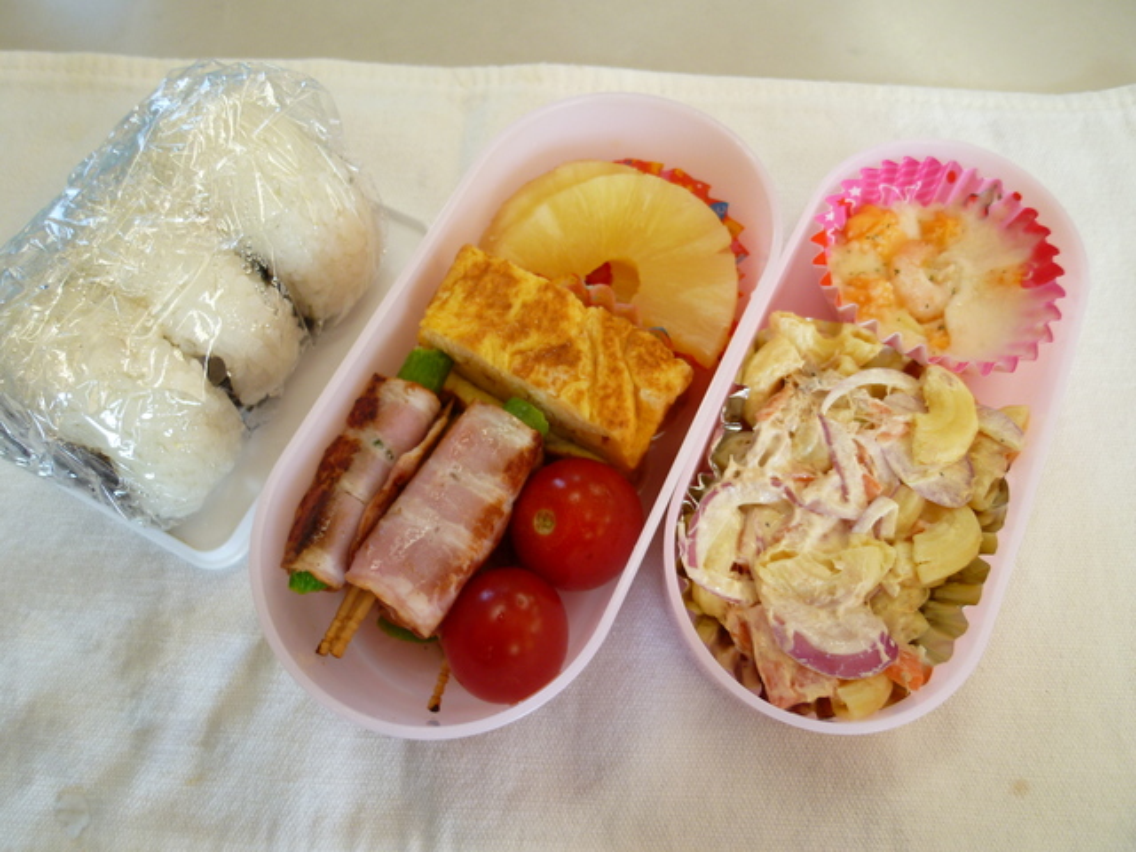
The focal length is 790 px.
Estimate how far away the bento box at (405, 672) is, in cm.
20.9
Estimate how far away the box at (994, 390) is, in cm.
20.8
